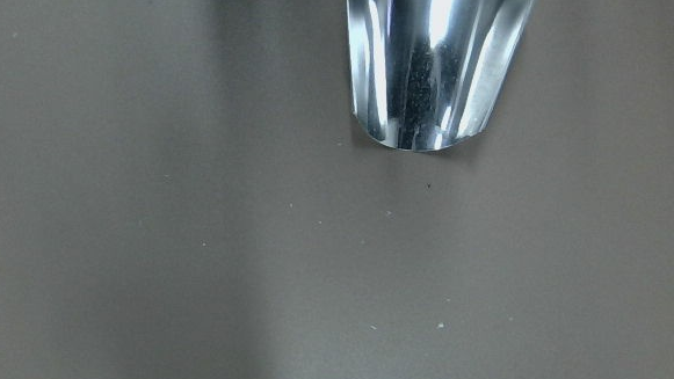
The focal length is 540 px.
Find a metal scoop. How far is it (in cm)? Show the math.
Position in the image: (437, 17)
Edges: (350, 50), (513, 50)
Span in the image = 513 - 350 = 163 px
Real span ~ 8.2 cm
Depth = focal length * real span / span in the image = 540 * 8.2 / 163 = 27.2 cm
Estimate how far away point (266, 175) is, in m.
0.30
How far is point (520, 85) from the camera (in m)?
0.30
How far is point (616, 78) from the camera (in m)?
0.30
